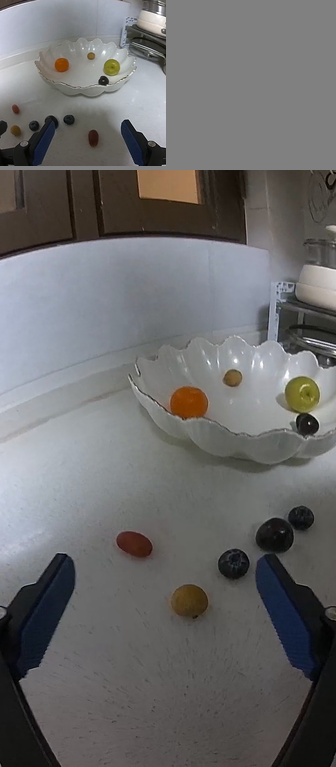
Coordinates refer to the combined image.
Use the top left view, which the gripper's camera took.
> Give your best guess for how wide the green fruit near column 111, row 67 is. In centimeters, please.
That'd be about 4.9 cm.
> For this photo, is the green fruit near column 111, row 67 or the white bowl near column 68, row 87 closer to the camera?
The white bowl.
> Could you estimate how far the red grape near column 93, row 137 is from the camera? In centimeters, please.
Close to 18.5 cm.
